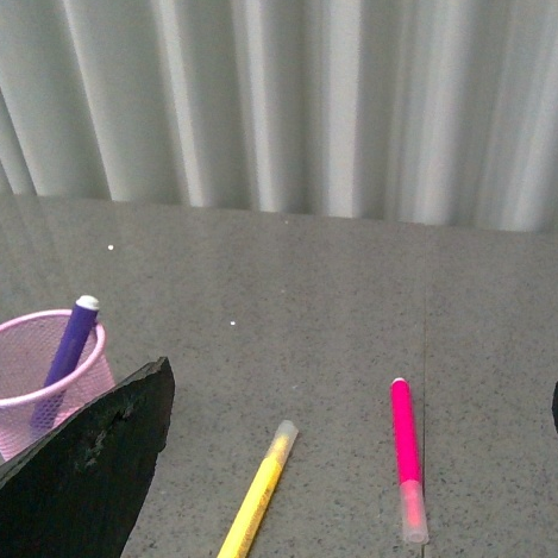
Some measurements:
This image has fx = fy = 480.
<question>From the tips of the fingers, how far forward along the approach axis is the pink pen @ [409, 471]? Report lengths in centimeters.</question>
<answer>Depth-wise, along the approach, the pink pen @ [409, 471] lies in front of the fingers by 13.9 centimeters.</answer>
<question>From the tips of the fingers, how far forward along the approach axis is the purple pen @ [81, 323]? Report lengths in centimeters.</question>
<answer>Depth-wise, along the approach, the purple pen @ [81, 323] lies in front of the fingers by 16.7 centimeters.</answer>
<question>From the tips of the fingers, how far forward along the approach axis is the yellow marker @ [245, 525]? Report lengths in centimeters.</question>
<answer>Depth-wise, along the approach, the yellow marker @ [245, 525] lies in front of the fingers by 9.9 centimeters.</answer>
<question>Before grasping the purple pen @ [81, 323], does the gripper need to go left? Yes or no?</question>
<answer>Yes</answer>
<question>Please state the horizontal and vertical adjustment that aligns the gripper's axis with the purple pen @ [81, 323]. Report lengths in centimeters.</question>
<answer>To line the gripper up with the purple pen @ [81, 323] in its own frame, it should move 16.3 centimeters left and 10.4 centimeters down.</answer>
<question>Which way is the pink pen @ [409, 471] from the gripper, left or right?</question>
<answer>For alignment with the pink pen @ [409, 471], the direction of travel is right.</answer>
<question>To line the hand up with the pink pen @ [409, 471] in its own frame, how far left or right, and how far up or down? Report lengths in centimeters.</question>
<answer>The sideways and vertical offset from the gripper's axis to the pink pen @ [409, 471] is 4.9 centimeters right and 20.9 centimeters down.</answer>
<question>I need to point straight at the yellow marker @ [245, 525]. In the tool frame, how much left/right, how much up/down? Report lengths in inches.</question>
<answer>The in-plane displacement from the gripper axis to the yellow marker @ [245, 525] amounts to 2.3 inches left and 8.2 inches down.</answer>
